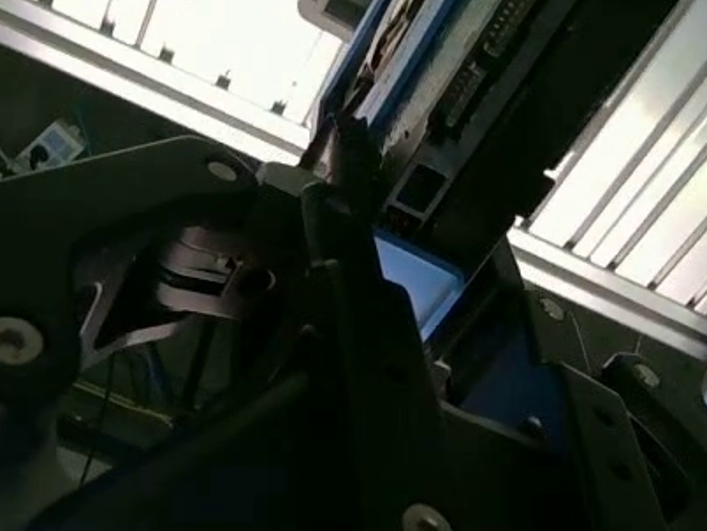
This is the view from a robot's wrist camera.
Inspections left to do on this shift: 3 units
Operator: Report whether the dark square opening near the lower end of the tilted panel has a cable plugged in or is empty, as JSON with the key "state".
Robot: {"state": "empty"}
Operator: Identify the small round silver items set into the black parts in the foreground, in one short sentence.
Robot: They are the heads of screws or bolts.
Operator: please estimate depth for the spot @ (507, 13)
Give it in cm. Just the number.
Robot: 10.3
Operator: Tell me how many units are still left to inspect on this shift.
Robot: 3 units
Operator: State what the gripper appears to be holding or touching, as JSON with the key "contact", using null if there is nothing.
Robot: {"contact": "box-shaped electronic device with connector ports"}
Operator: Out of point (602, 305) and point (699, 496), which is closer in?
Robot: point (699, 496)
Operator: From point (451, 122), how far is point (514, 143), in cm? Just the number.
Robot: 1.1
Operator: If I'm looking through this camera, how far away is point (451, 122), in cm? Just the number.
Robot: 11.2
